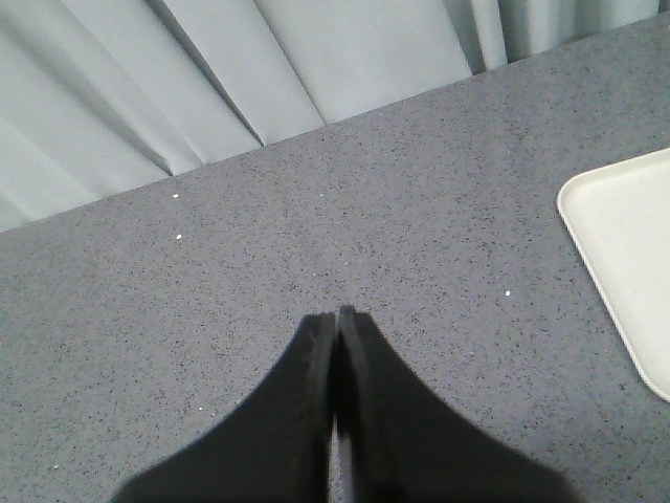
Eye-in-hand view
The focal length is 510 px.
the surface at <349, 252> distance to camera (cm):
53
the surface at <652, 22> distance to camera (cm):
58
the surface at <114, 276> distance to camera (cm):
63
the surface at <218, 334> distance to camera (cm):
52
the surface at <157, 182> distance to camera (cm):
71
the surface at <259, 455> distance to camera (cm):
6
